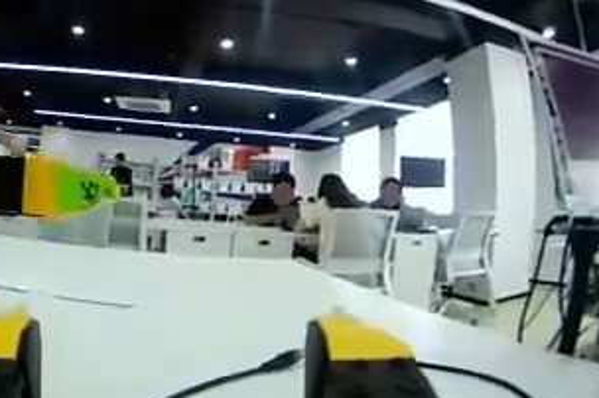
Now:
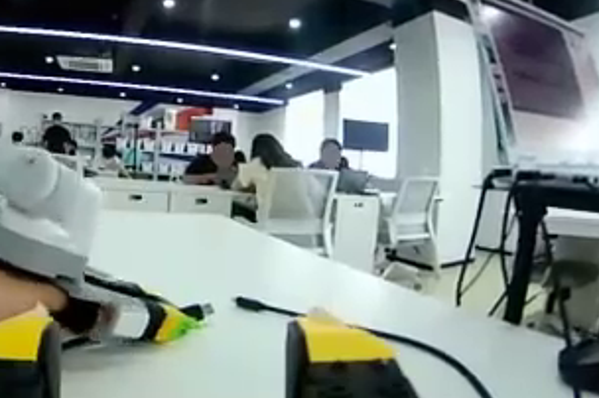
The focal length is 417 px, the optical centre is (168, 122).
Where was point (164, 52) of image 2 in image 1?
[221, 92]
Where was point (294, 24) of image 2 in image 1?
[349, 61]
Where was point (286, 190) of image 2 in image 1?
[348, 230]
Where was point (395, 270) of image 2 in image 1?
[451, 307]
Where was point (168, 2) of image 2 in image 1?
[225, 43]
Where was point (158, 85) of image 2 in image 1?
[215, 125]
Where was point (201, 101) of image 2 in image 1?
[258, 140]
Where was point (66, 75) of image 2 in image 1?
[123, 115]
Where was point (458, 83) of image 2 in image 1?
[511, 115]
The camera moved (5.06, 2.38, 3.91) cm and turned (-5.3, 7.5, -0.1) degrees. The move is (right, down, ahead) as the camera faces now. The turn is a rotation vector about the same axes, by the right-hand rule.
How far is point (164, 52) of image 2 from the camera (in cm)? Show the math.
Match in image 1: (221, 92)
Lens distortion: small
Without the rotation = (221, 92) rotated by (5.3, -7.5, 0.1) degrees = (166, 53)
Disparity in x = 166 - 164 = 2 px, too small to triangulate
Estimated depth ≈ 543.5 cm
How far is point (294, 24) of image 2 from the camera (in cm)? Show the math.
Match in image 1: (349, 61)
Lens distortion: too large to triangulate
Estimated depth ≈ 490.7 cm
